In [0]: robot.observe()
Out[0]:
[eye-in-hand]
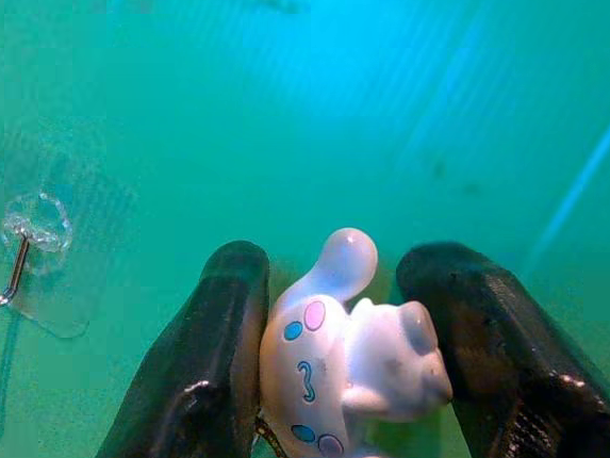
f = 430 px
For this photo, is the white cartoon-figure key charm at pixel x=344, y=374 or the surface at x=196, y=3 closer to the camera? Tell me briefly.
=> The white cartoon-figure key charm at pixel x=344, y=374 is the nearer one.
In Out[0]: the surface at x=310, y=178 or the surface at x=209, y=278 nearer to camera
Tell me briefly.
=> The surface at x=209, y=278 sits closer.
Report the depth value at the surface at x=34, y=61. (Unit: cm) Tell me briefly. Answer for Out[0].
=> I'd say 13.3 cm.
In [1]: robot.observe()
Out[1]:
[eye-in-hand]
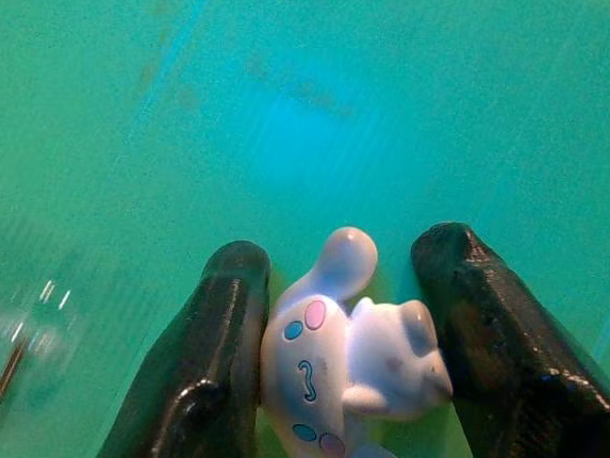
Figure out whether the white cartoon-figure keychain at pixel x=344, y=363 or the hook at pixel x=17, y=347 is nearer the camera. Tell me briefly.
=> The white cartoon-figure keychain, by the look of it.
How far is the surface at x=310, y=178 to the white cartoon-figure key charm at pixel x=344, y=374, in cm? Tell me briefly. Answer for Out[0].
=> Approximately 5.3 cm.
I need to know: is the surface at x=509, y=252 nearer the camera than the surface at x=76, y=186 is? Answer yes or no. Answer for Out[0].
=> Yes.
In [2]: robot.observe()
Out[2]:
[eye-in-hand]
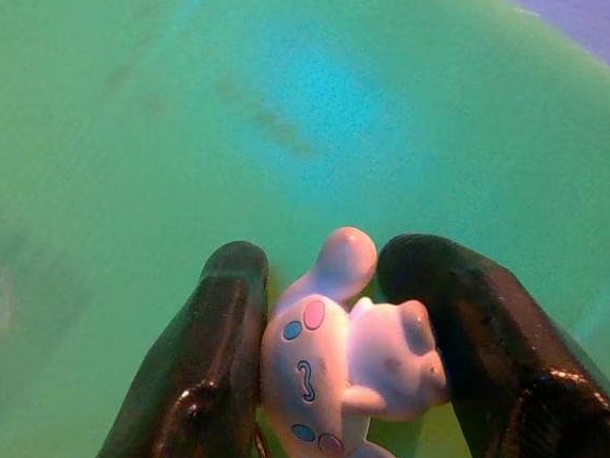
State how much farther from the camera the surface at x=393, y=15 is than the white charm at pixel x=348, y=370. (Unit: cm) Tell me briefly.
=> Just about 4.1 cm.
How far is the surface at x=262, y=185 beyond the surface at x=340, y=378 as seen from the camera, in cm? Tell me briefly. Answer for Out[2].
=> Looks like 4.0 cm.
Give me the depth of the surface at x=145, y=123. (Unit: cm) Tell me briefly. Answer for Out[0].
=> Its depth is about 12.4 cm.
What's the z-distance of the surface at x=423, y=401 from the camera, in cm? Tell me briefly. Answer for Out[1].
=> That's 7.7 cm.
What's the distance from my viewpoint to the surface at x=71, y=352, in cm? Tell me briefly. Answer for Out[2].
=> It's roughly 11.5 cm from the lens.
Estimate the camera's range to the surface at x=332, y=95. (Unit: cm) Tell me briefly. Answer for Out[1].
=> I'd say 11.4 cm.
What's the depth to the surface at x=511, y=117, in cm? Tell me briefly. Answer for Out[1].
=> The camera is 10.9 cm from the surface at x=511, y=117.
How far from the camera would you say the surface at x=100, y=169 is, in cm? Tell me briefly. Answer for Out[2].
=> 12.2 cm or so.
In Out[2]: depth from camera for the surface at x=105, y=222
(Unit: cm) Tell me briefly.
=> Around 11.9 cm.
